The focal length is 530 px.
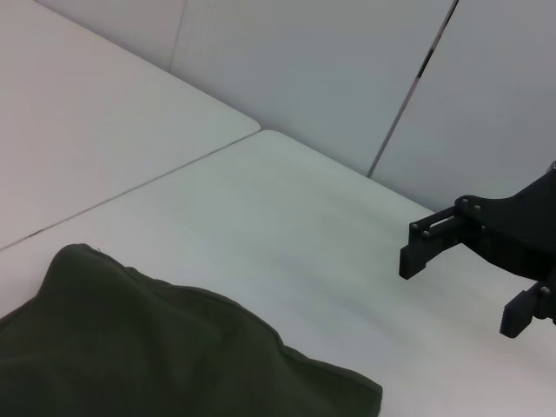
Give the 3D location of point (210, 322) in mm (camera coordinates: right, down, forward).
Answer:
(-48, 87, 414)

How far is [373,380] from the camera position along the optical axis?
1.439 feet

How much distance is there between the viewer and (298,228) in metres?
0.61

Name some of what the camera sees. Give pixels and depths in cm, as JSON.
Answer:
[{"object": "shirt", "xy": [155, 348], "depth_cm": 37.4}]

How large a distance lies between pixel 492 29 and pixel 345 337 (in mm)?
450

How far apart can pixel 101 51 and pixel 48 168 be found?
402 mm

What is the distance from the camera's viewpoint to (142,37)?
90.6 cm

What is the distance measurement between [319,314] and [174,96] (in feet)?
1.55

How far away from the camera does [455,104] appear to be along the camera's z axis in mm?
727

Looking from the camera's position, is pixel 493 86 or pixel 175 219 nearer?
pixel 175 219

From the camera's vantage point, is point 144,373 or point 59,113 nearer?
point 144,373

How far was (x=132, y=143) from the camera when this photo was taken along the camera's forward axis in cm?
64.7

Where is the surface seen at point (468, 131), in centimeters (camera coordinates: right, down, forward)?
(27.0, -11.1, 73.3)

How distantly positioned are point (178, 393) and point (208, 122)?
500 mm

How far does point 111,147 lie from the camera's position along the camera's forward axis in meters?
0.62

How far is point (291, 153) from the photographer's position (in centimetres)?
79.2

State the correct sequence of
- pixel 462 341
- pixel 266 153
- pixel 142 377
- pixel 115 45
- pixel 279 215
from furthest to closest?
pixel 115 45
pixel 266 153
pixel 279 215
pixel 462 341
pixel 142 377

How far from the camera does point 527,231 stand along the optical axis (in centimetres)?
32.4
